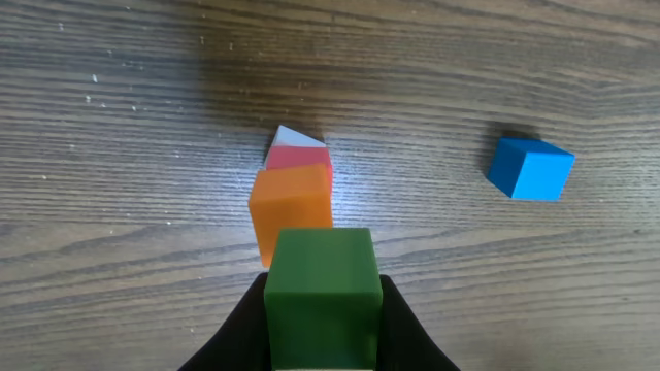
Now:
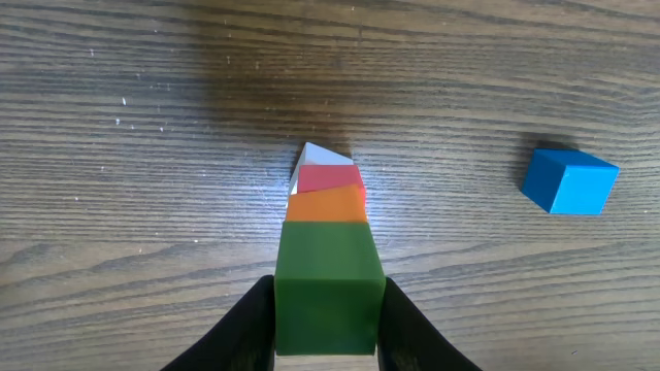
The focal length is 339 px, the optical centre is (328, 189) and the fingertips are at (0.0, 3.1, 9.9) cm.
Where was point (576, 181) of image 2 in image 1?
[536, 168]
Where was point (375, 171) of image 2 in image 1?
[347, 156]
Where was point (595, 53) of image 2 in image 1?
[555, 46]
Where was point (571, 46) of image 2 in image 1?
[533, 40]
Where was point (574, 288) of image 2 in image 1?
[537, 273]
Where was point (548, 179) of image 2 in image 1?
[510, 166]
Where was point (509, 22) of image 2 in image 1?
[476, 13]
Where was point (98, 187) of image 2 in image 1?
[67, 166]
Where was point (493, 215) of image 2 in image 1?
[461, 202]
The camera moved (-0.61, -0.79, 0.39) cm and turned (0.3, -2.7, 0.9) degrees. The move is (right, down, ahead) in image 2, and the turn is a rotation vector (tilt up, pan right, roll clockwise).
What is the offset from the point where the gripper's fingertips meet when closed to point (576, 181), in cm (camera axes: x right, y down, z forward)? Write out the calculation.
Match in image 1: (536, 168)
Lens distortion: small
With the camera's turn undone = (536, 168) rotated by (-0.3, 2.7, -0.9) degrees = (558, 166)
Disparity in x = 558 − 576 = -18 px
Pixels from centre = 558 − 328 = 230 px
Depth = (focal length × move right − pixels from centre × move ahead) ÷ disparity = (339 × (-0.61) − 230 × 0.39) ÷ (-18) = (-206.79 − 89.7) ÷ (-18) = -296.49 ÷ (-18) = 16.5 cm
Right of the camera = (x − centre x) × depth ÷ focal length = (576 − 328) × 16.5 ÷ 339 = 12.1 cm
Down from the camera = (y − centre y) × depth ÷ focal length = (181 − 189) × 16.5 ÷ 339 = -0.4 cm
From the fingertips = (right, down, depth) − fingertips = (12.1, -0.4, 16.5) − (0.0, 3.1, 9.9) = (12.1, -3.5, 6.6) cm
Would closing now pinch that exact spot? no
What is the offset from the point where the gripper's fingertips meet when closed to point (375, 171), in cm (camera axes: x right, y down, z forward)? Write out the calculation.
Match in image 1: (347, 156)
Lens distortion: small
With the camera's turn undone = (347, 156) rotated by (-0.3, 2.7, -0.9) degrees = (363, 157)
Disparity in y = 157 − 171 = -14 px
Pixels from centre = 157 − 189 = -32 px
Depth = (focal length × move down − pixels from centre × move ahead) ÷ disparity = (339 × (-0.79) − (-32) × 0.39) ÷ (-14) = (-267.81 − (-12.48)) ÷ (-14) = -255.33 ÷ (-14) = 18.2 cm
Right of the camera = (x − centre x) × depth ÷ focal length = (375 − 328) × 18.2 ÷ 339 = 2.5 cm
Down from the camera = (y − centre y) × depth ÷ focal length = (171 − 189) × 18.2 ÷ 339 = -1.0 cm
From the fingertips = (right, down, depth) − fingertips = (2.5, -1.0, 18.2) − (0.0, 3.1, 9.9) = (2.5, -4.1, 8.3) cm
Would closing now pinch that exact spot? no
